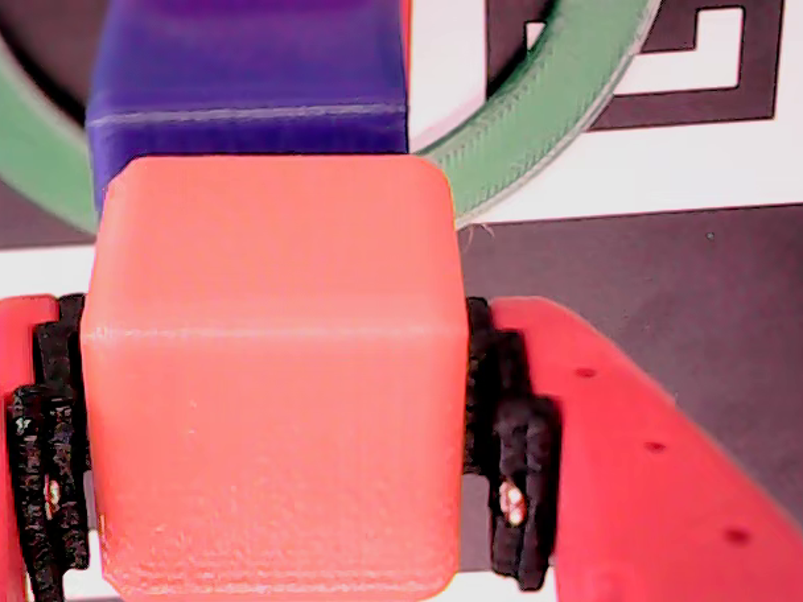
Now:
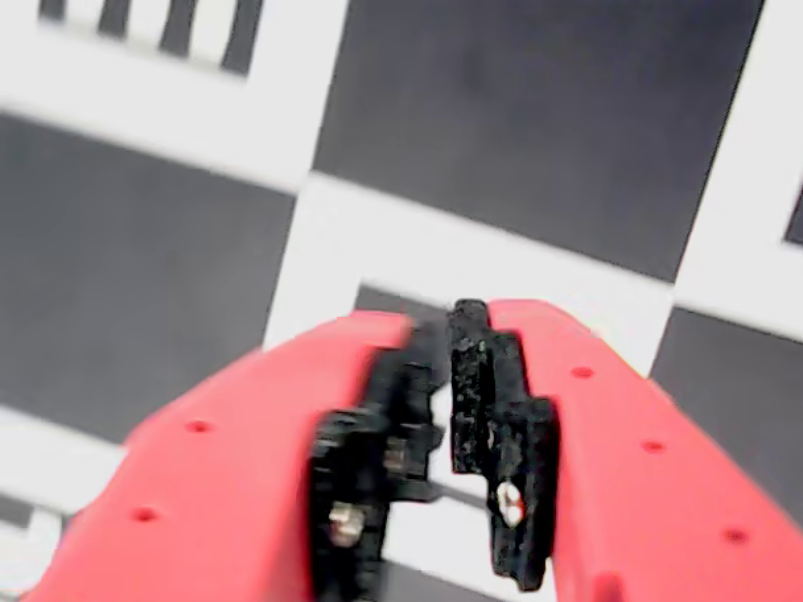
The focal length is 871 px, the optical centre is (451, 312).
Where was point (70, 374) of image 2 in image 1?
out of view
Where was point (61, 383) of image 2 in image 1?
out of view
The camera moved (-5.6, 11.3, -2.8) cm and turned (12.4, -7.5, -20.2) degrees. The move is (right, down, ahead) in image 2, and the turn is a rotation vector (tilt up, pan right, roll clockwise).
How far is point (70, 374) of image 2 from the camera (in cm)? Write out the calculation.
Match in image 1: out of view, so can't triangulate
Depth ≈ 20.7 cm
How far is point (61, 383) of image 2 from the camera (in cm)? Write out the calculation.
Match in image 1: out of view, so can't triangulate
Depth ≈ 20.8 cm
